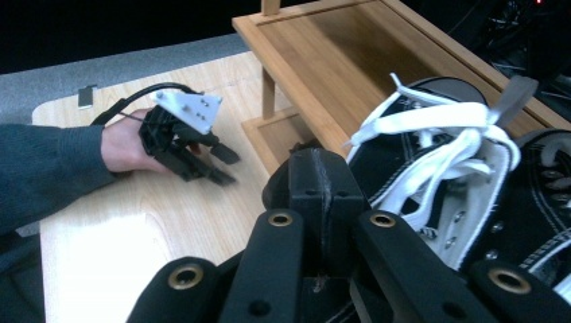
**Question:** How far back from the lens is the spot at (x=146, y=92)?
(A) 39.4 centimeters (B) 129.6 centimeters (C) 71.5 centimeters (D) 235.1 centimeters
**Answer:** (A) 39.4 centimeters

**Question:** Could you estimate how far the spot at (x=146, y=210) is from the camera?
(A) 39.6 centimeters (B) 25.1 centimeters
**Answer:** (A) 39.6 centimeters

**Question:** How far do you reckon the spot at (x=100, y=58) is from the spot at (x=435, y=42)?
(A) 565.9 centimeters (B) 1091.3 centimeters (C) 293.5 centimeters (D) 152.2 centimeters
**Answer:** (D) 152.2 centimeters

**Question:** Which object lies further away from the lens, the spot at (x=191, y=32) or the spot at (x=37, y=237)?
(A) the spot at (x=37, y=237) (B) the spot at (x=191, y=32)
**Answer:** (B) the spot at (x=191, y=32)

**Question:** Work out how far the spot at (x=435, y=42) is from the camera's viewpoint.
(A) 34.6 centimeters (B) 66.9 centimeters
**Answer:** (A) 34.6 centimeters

